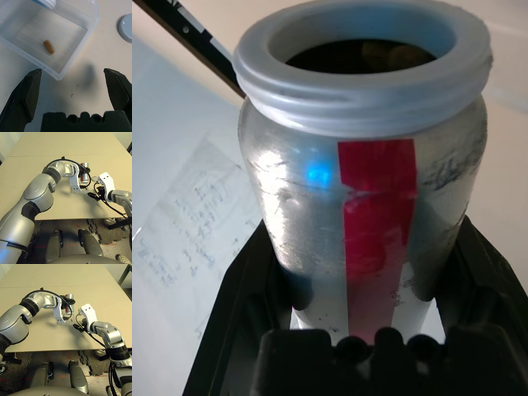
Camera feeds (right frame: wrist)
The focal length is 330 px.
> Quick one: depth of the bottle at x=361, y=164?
The photo places the bottle at x=361, y=164 at a depth of 2.1 inches.
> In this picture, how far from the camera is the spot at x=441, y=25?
Relative to the camera, the spot at x=441, y=25 sits at a depth of 2.5 inches.
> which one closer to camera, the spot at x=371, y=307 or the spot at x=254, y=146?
The spot at x=371, y=307 and the spot at x=254, y=146 differ in depth, and the closer of them is the spot at x=254, y=146.
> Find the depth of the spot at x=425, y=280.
The spot at x=425, y=280 sits 3.2 inches from the camera.
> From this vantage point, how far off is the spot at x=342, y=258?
From where the picture was taken, the spot at x=342, y=258 is about 2.7 inches away.
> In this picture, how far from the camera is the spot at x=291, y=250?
The range from the camera to the spot at x=291, y=250 is 2.9 inches.
